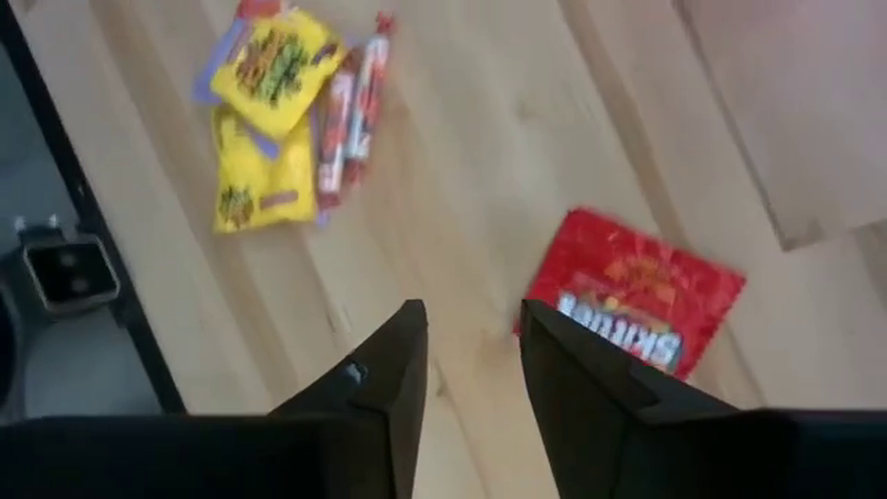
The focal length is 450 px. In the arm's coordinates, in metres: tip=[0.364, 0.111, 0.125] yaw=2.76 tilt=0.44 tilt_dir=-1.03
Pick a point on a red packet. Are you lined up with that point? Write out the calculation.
Red packet: pixel (634, 294)
Where the gripper would land: (551, 261)
Error right in the image ≈ 0.039 m
Error up in the image ≈ -0.014 m
Image right, in the arm's axes = (cos(yaw), sin(yaw)) = (cos(2.76), sin(2.76)) = (-0.928, 0.372)
Image up, in the arm's axes = (-sin(yaw), cos(yaw)) = (-0.372, -0.928)
Move = error right × image right + error up × image up = 0.039 × (-0.928, 0.372) + (-0.014) × (-0.372, -0.928) = (-0.031, 0.028) m
Goal = tip + move = (0.364, 0.111) + (-0.031, 0.028) = (0.333, 0.139) m
Distance to move = √((-0.031)² + 0.028²) = 0.042 m
Lined up (within 0.02 m)? 0.042 ≥ 0.02, so no
